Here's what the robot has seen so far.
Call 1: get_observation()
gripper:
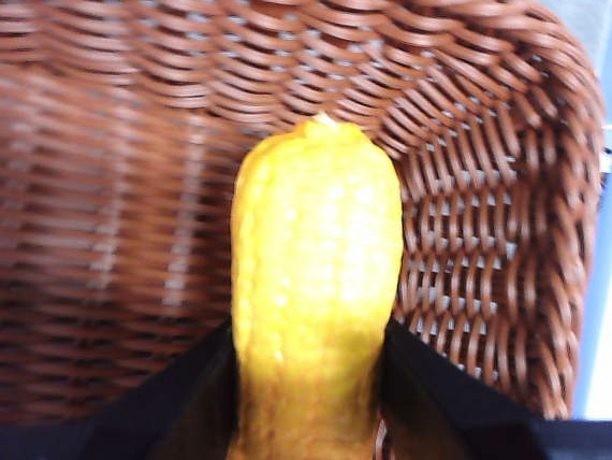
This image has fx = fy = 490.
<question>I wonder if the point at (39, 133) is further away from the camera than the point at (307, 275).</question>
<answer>Yes.</answer>
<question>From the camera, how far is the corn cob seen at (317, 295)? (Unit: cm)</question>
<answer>Looks like 10.5 cm.</answer>
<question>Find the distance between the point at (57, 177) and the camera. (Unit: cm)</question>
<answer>It's roughly 17.1 cm from the lens.</answer>
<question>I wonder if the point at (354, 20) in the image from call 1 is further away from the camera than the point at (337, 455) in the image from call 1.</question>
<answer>Yes.</answer>
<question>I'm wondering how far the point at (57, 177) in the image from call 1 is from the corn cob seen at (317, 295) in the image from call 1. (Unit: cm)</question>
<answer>Roughly 11.6 cm.</answer>
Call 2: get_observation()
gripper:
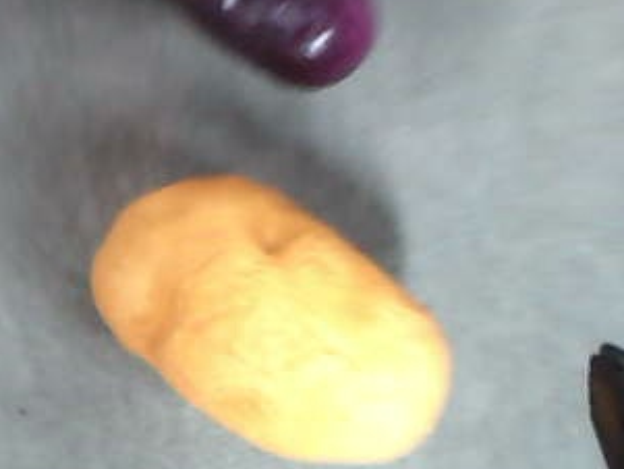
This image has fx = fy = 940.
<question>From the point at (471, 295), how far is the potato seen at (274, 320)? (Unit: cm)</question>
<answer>The distance is about 9.0 cm.</answer>
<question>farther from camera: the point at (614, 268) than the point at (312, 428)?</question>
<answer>Yes.</answer>
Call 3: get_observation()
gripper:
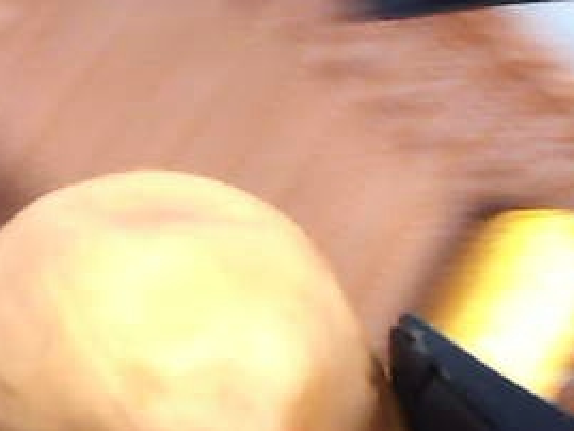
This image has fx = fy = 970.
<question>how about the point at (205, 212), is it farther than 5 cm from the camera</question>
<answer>Yes.</answer>
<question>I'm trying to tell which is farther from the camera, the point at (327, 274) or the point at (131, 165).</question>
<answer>My answer is the point at (131, 165).</answer>
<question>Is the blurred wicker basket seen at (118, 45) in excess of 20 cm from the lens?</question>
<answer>Yes.</answer>
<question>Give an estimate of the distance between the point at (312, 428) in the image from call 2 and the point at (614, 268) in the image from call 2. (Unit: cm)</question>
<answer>My estimate is 12.1 cm.</answer>
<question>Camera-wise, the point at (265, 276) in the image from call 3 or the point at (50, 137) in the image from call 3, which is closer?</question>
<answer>Should be the point at (265, 276) in the image from call 3.</answer>
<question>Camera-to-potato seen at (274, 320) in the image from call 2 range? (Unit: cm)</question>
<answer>Its depth is about 21.5 cm.</answer>
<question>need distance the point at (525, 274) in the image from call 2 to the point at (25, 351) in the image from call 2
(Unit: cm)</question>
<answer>Just about 14.8 cm.</answer>
